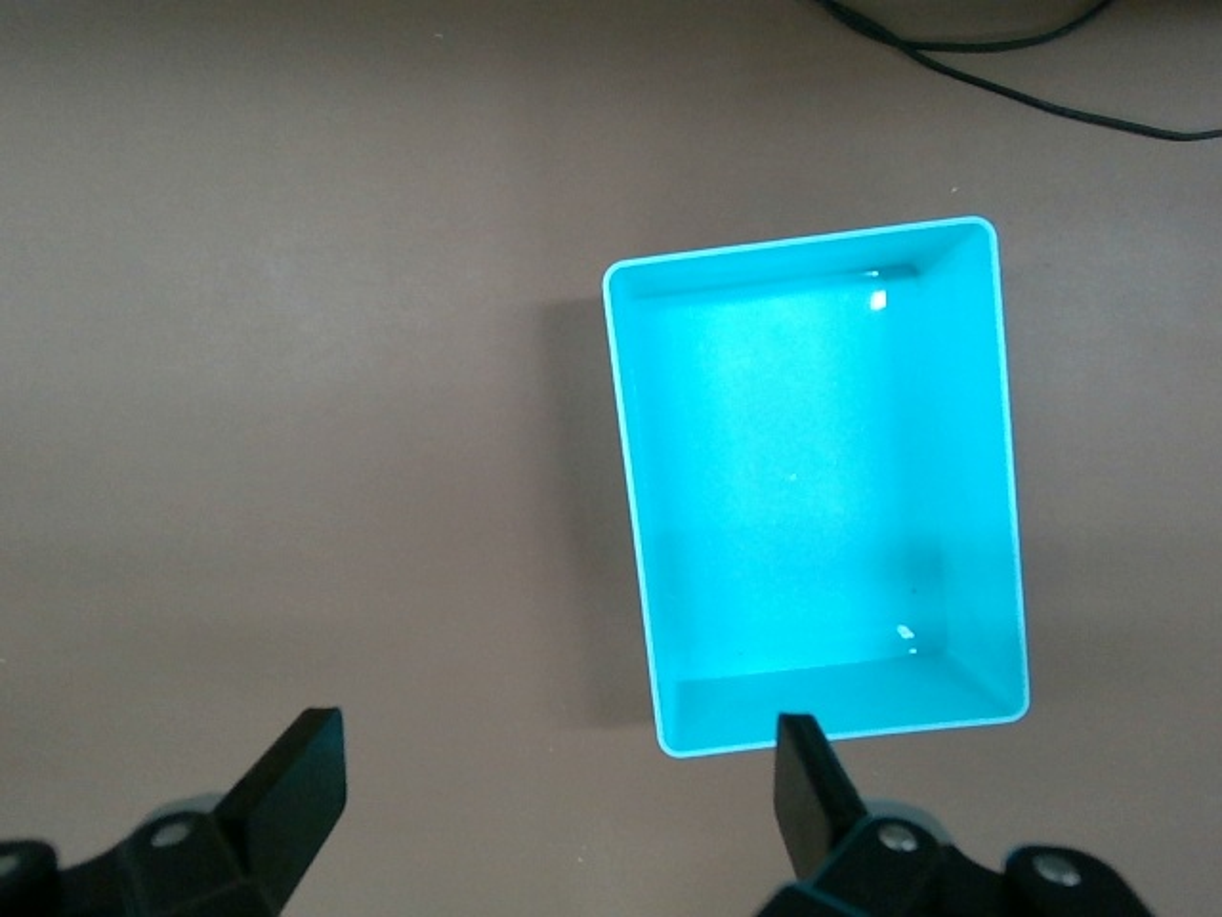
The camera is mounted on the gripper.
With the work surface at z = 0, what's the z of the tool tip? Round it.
The tips are 40 centimeters up.
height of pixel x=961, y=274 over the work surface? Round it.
It's 7 centimeters up.
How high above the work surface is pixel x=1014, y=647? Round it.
It's 10 centimeters up.
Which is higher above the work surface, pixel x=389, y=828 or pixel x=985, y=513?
Pixel x=985, y=513 is higher.
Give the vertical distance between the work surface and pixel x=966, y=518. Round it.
It's 5 centimeters up.
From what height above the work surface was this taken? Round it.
The camera is at 56 centimeters.
